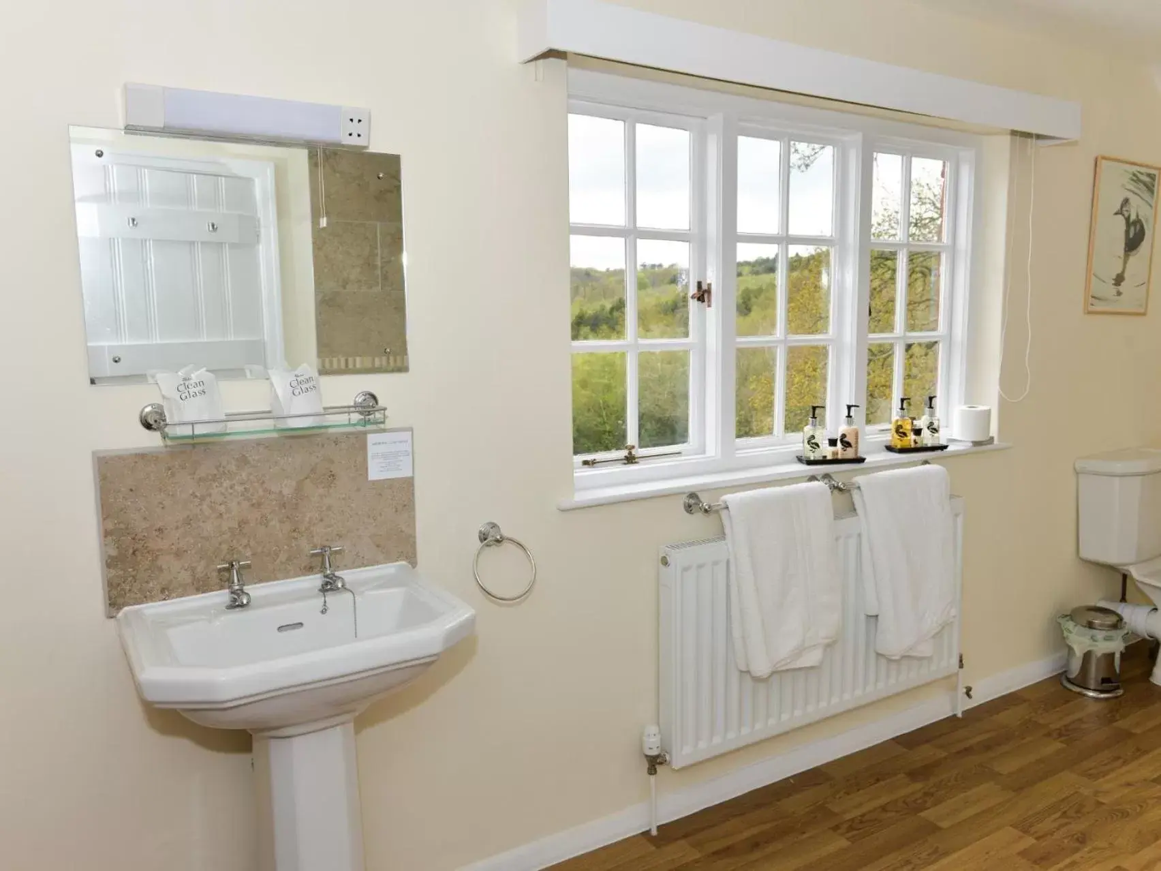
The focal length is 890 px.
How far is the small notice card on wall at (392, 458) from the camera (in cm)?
197.9
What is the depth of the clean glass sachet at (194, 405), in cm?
168.7
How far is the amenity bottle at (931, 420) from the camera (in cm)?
304.1
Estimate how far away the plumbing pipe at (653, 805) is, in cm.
243.8
